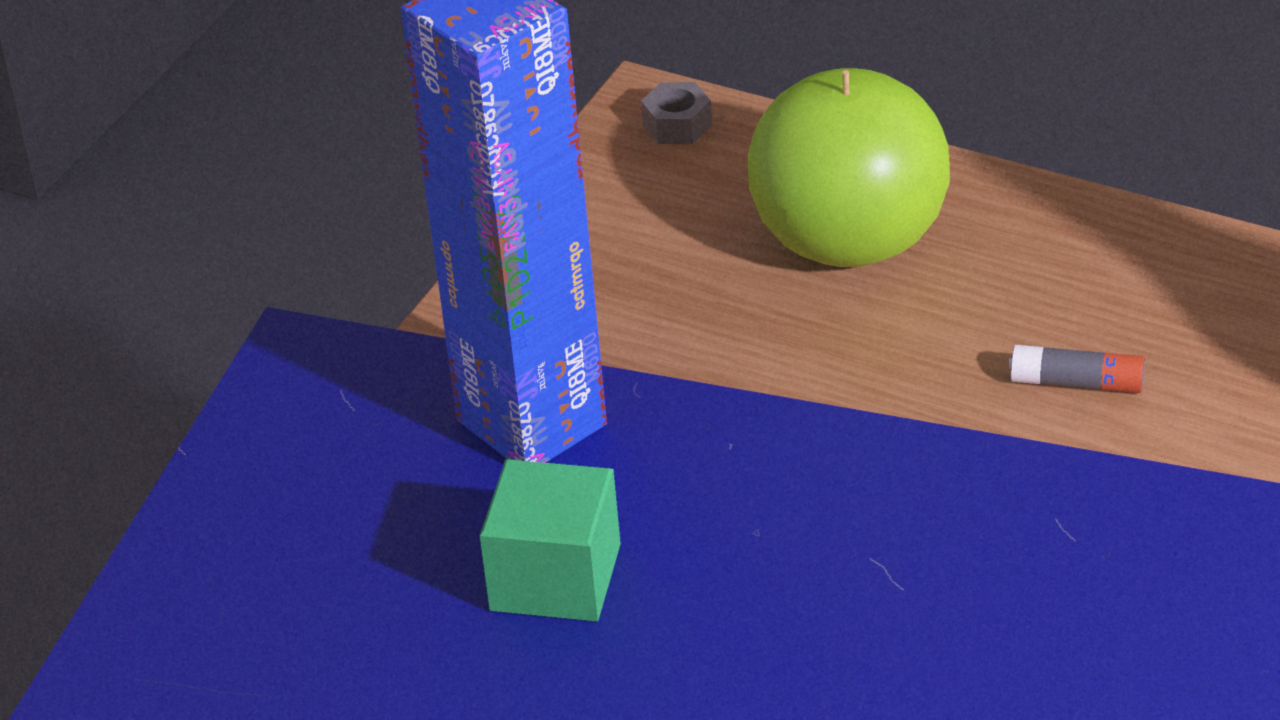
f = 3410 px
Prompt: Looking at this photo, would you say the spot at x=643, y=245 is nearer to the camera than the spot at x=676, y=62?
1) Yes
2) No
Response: 1)

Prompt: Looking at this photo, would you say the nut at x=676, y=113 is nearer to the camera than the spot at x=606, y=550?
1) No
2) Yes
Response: 1)

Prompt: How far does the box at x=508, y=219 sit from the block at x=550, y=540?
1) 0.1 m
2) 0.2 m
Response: 1)

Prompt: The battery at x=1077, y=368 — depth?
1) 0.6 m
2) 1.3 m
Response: 2)

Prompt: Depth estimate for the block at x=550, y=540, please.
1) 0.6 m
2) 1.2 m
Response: 2)

